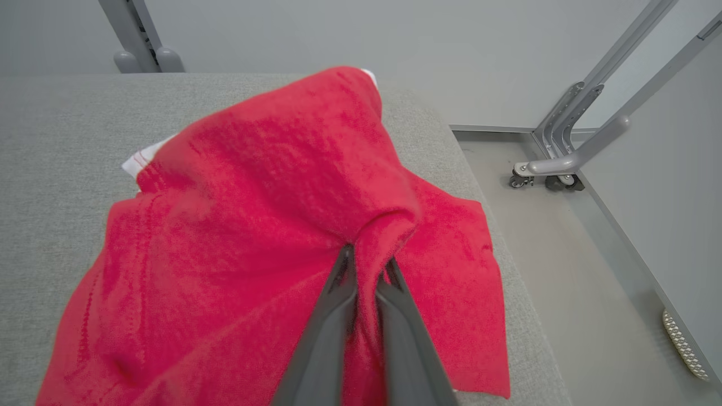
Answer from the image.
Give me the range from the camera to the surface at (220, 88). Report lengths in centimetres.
about 32 cm
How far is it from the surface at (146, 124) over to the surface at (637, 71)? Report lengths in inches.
about 40 in
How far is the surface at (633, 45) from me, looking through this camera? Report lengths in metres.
about 0.61 m
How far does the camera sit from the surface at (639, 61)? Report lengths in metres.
about 0.64 m
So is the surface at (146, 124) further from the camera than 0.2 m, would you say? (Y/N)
Y
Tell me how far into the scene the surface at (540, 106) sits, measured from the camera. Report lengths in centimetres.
about 78 cm
